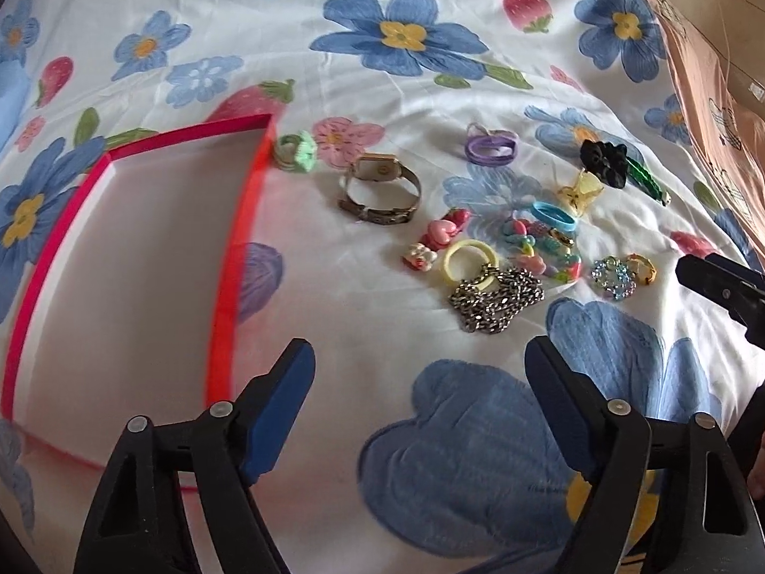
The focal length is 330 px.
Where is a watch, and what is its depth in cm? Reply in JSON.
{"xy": [372, 167], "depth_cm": 25.3}
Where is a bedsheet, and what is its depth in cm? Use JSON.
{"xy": [376, 20], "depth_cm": 44.1}
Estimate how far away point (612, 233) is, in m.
0.26
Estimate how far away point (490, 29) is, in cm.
51.0
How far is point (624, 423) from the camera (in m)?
0.06
